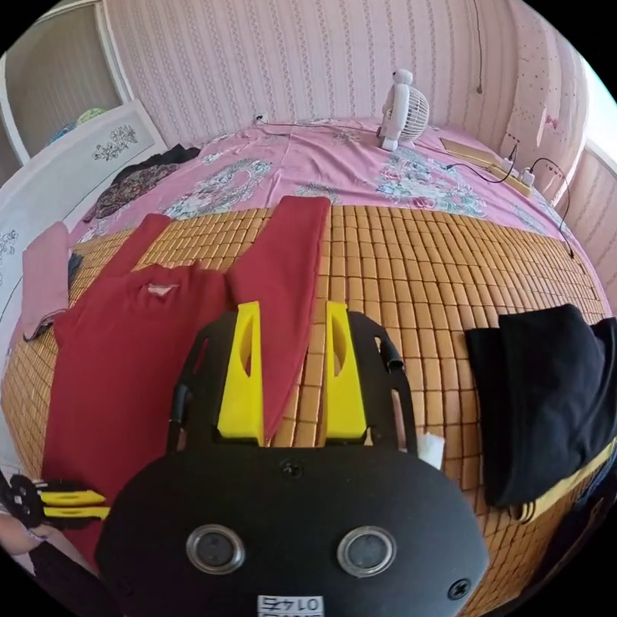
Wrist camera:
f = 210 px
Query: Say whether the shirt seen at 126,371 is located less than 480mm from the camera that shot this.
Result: yep
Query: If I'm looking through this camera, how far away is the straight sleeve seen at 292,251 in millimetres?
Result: 315mm
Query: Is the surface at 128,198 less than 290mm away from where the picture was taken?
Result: nope
